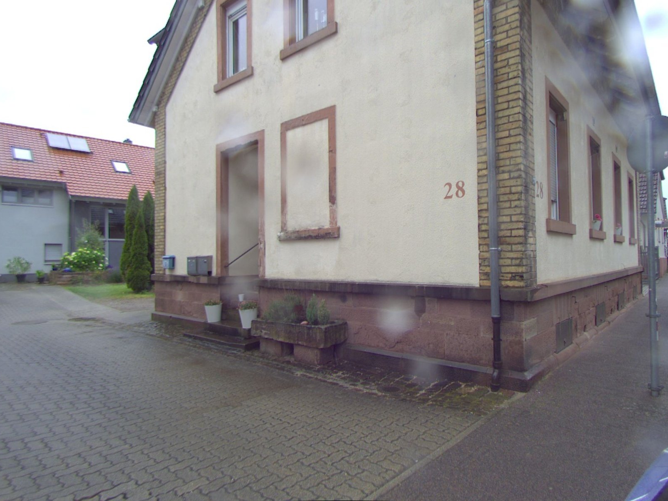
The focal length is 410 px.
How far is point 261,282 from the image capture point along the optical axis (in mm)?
7708

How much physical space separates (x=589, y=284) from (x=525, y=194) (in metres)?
3.46

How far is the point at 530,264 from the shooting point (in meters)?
4.72

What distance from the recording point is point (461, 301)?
5134 millimetres

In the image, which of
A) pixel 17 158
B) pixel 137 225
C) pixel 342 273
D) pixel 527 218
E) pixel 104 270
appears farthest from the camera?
pixel 17 158

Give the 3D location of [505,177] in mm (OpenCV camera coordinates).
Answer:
(2007, -819, 4784)

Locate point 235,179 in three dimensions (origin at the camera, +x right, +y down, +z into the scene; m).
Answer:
(-2.15, -1.50, 9.14)

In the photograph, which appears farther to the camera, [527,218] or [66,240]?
[66,240]

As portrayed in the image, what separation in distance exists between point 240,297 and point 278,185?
2718 mm

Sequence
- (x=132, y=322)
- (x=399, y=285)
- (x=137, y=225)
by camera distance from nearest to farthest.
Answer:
(x=399, y=285) → (x=132, y=322) → (x=137, y=225)

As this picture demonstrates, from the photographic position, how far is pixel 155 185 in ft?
35.5

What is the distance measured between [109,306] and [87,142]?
71.4 feet

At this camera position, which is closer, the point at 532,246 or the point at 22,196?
the point at 532,246

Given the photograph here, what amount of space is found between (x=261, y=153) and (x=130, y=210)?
12131 mm

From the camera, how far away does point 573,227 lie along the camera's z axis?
615cm

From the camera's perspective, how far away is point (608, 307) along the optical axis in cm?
827

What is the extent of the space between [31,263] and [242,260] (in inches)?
859

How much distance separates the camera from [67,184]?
25020 millimetres

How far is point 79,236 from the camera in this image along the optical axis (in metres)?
23.1

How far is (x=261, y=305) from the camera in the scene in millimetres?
7645

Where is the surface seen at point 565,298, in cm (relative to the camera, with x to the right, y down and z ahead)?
(335, 67, 592)

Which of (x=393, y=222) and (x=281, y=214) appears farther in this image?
(x=281, y=214)

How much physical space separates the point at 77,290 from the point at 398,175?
691 inches
